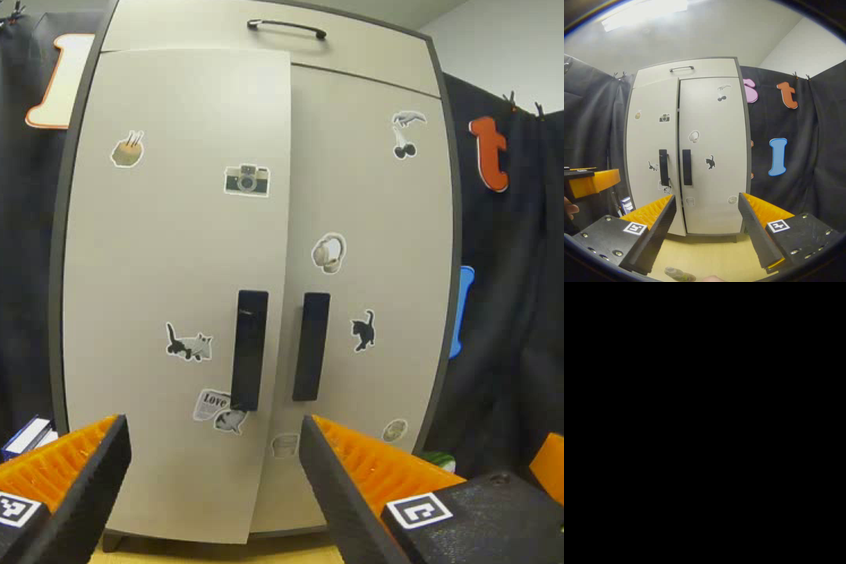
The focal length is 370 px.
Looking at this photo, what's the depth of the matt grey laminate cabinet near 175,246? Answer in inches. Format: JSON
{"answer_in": 14.4}
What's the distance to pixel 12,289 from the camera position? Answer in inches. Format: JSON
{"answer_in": 25.2}
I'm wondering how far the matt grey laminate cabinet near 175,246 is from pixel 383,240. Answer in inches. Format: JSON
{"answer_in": 9.3}
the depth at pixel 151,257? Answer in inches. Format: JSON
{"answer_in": 14.2}
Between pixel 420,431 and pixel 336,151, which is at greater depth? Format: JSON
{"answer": "pixel 420,431"}
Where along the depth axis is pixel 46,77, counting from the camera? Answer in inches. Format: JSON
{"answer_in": 22.5}
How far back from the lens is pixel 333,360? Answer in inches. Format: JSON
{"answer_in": 16.0}
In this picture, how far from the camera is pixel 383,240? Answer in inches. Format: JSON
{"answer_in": 16.2}
